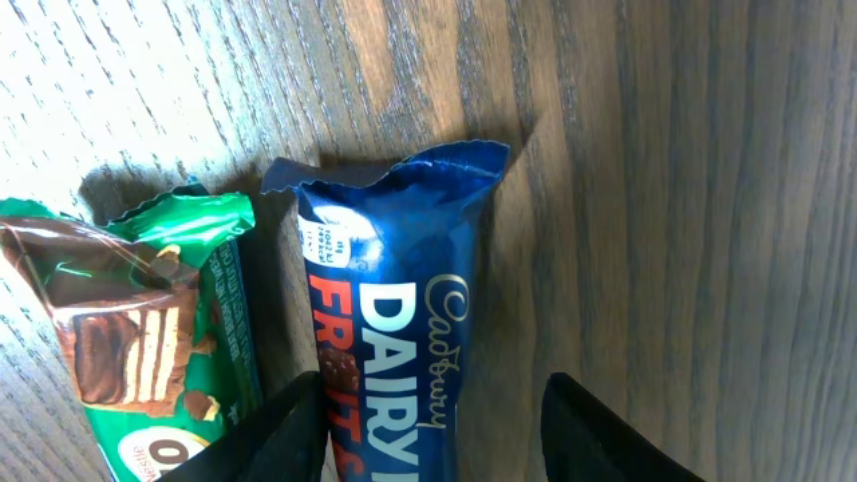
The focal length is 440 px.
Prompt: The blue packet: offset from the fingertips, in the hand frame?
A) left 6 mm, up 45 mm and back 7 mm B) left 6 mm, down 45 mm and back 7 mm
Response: A

